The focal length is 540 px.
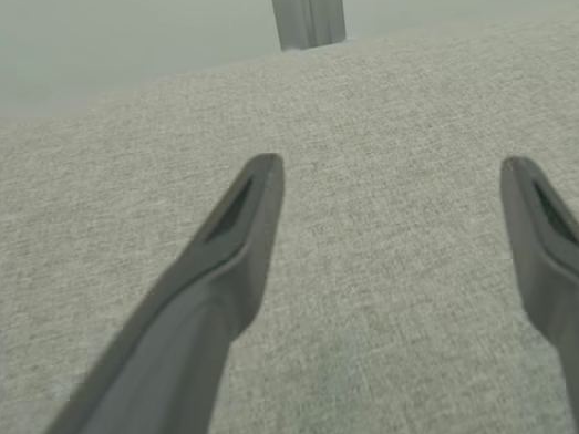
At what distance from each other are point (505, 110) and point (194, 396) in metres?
0.176

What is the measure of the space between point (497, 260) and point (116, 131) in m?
0.170

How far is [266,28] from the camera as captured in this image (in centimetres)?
58.8

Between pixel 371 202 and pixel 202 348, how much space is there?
0.357 ft

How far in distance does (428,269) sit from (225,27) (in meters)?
0.495

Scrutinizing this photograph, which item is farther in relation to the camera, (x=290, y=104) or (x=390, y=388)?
(x=290, y=104)

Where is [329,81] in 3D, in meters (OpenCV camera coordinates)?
(0.019, -0.065, 0.256)

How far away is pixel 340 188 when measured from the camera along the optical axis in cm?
18.4

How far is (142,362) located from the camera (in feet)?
0.228

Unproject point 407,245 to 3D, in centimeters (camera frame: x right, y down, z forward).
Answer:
(3.5, 0.8, 15.9)

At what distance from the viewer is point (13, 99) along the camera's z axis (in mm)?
599

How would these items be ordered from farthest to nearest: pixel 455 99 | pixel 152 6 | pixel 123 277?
pixel 152 6 → pixel 455 99 → pixel 123 277

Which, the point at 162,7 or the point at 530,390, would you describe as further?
the point at 162,7

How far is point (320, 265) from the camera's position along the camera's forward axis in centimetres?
16.0

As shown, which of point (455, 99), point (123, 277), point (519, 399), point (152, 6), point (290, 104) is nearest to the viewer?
point (519, 399)

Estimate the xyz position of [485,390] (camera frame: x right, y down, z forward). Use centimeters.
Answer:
(4.5, 3.9, 12.3)

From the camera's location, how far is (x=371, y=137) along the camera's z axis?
0.671 ft

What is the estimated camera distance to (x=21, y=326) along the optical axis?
16.3cm

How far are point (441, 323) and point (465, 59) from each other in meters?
0.164

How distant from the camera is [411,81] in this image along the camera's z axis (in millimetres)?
240

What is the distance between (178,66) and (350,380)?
0.530 meters

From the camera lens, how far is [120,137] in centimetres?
23.7

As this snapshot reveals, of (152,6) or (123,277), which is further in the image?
(152,6)
